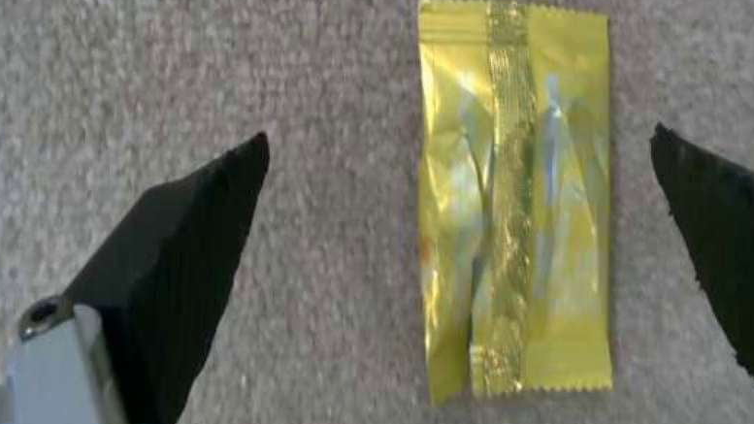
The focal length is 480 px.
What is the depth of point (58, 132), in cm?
14.1
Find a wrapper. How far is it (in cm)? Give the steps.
Location: (512, 206)
Edges: (419, 200), (608, 199)
Apparent span = √((608 − 419)² + (200 − 199)²) = 189 px
Real span ≈ 5.8 cm
Distance from the camera = focal length × real span / apparent span = 480 × 5.8 / 189 = 14.7 cm
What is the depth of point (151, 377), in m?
0.074
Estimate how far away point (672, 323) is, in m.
0.156
